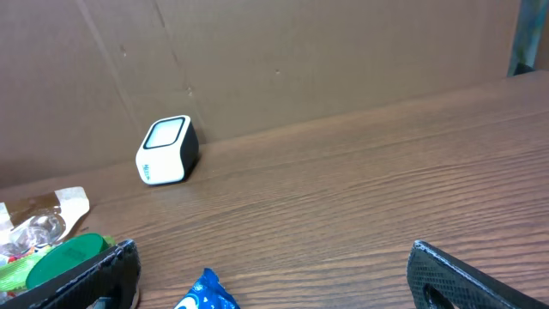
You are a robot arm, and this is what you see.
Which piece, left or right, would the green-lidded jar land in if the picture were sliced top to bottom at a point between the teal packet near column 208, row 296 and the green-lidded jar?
Left
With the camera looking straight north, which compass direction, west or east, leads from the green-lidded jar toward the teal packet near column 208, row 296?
East
